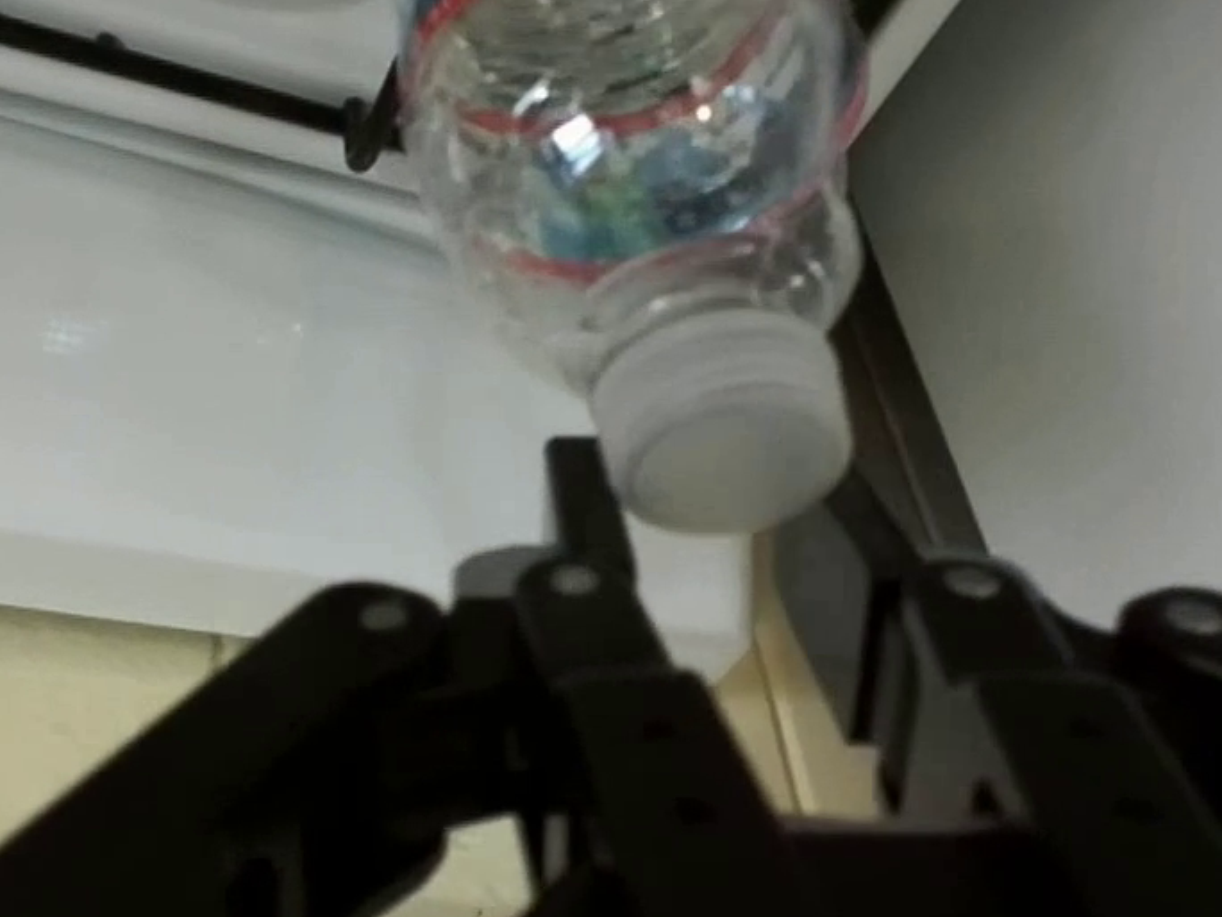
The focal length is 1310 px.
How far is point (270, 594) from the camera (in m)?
0.320
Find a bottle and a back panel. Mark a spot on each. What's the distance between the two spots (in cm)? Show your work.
Bottle: pixel (629, 9), depth: about 16.2 cm
Back panel: pixel (13, 333), depth: about 30.6 cm
Gap across the image: about 12.9 cm
Depth gap = 30.6 - 16.2 = 14.4 cm
Total distance = sqrt(gap across the image^2 + depth gap^2) = sqrt(12.9^2 + 14.4^2) = 19.3 cm
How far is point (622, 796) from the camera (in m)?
0.089
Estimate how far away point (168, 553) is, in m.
0.305
